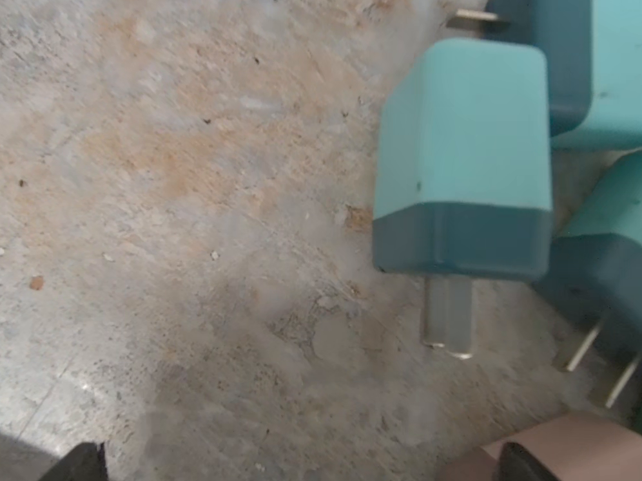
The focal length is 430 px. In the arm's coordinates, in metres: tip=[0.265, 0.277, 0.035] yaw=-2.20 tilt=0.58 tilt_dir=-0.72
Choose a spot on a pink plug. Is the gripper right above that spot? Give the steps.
Pink plug: pixel (582, 448)
Going straight down, the gripper lands at: (278, 431)
Error right in the image: about 0.073 m
Error up in the image: about 0.000 m
Image right, in the arm's axes = (cos(yaw), sin(yaw)) = (cos(-2.20), sin(-2.20)) = (-0.589, -0.808)
Image up, in the arm's axes = (-sin(yaw), cos(yaw)) = (0.808, -0.589)
Move = error right * image right + error up * image up = 0.073 * (-0.589, -0.808) + 0.000 * (0.808, -0.589) = (-0.043, -0.059) m
Goal = tip + move = (0.265, 0.277) + (-0.043, -0.059) = (0.222, 0.218) m
Length of the move = sqrt((-0.043)^2 + (-0.059)^2) = 0.073 m
Lined up (within 0.02 m)? 0.073 >= 0.02, so no
